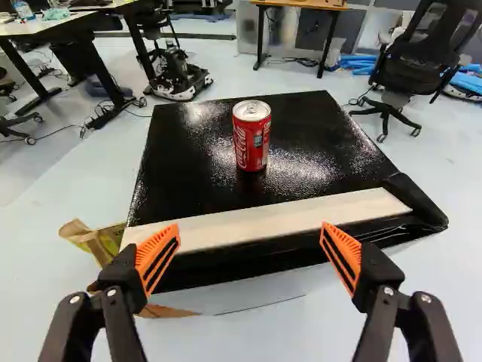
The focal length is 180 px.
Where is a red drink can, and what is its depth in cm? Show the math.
Position in the image: (252, 136)
Opposite edges: (251, 99), (251, 171)
Span in the image = 171 - 99 = 72 px
Real span ≈ 11.4 cm
Depth = focal length * real span / span in the image = 180 * 11.4 / 72 = 28.5 cm
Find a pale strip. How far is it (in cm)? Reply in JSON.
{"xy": [279, 219], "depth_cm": 26.9}
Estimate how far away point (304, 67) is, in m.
2.57
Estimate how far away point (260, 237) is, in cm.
25.2
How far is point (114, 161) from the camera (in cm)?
144.9
